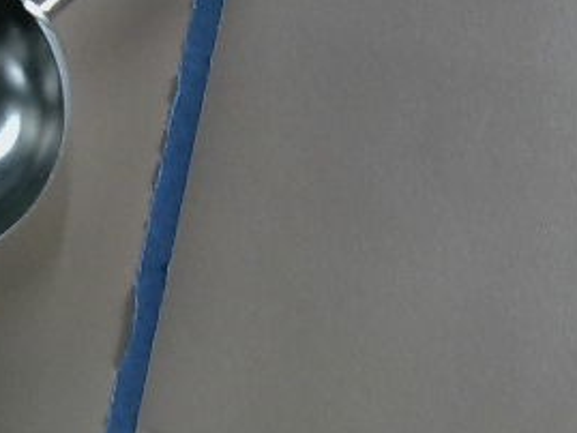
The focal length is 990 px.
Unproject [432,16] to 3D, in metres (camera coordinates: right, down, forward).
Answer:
(0.047, -0.067, 0.339)

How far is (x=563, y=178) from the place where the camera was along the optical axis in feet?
1.137

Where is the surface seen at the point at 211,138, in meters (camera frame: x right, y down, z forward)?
(-0.026, -0.026, 0.332)

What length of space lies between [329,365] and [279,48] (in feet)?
0.356

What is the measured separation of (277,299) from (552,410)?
102mm

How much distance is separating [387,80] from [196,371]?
117 millimetres

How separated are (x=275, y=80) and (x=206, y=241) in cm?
5.9

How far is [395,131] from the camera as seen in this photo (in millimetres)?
339

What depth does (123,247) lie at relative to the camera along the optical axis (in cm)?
33.1

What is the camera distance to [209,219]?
0.334 metres

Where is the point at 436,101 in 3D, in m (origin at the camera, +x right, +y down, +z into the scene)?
(0.049, -0.038, 0.340)

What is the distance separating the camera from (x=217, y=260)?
33.5 cm

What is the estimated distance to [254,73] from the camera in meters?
0.333

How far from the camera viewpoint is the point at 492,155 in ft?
1.127

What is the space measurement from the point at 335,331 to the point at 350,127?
0.227 ft

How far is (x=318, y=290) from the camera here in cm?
33.9

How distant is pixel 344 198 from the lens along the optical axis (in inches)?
13.32

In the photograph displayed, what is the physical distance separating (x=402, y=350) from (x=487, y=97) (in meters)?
0.090
